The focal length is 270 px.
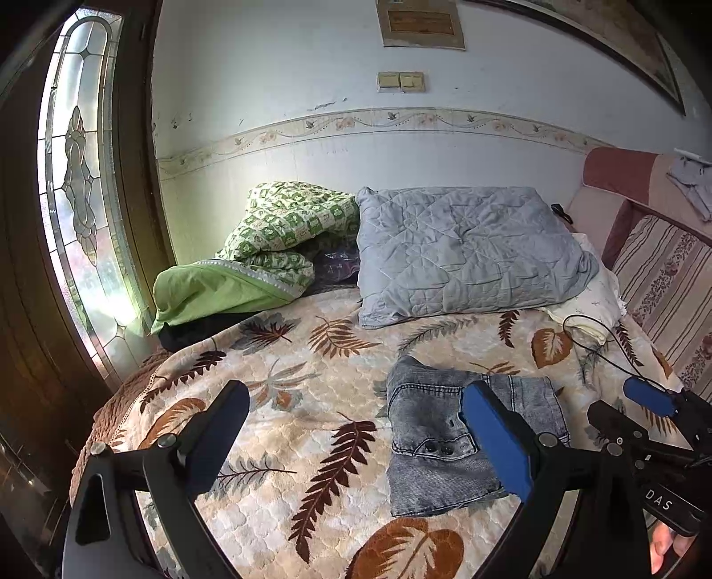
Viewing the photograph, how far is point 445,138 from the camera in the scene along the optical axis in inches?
32.68

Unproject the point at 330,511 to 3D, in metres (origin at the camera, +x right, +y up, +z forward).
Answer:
(-0.028, -0.241, 0.256)

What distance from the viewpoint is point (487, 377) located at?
35.4 centimetres

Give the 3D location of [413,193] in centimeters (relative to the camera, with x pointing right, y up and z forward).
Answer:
(16.0, 31.0, 69.6)

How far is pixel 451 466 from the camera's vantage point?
0.826 ft

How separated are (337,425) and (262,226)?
20.60 inches

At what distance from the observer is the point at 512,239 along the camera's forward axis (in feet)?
1.939

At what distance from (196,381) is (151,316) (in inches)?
26.19

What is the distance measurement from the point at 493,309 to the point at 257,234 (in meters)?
0.615

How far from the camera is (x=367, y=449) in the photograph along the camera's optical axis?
0.339m

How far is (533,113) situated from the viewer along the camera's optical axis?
71.7 centimetres

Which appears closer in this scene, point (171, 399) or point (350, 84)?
point (171, 399)

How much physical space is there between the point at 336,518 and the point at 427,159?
1.048 m

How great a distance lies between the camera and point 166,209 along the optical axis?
0.956 m

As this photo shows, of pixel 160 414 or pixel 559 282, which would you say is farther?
pixel 559 282

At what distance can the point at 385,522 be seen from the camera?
239 millimetres

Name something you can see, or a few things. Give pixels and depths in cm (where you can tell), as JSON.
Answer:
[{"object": "leaf-patterned bedspread", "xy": [285, 428], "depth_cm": 36.3}, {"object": "glass door", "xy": [80, 178]}, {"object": "black cable", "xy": [610, 343]}, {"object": "green patterned blanket", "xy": [267, 250], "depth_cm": 66.8}, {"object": "grey quilted pillow", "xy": [467, 254], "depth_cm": 59.4}]

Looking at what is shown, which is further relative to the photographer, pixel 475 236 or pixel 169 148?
pixel 169 148
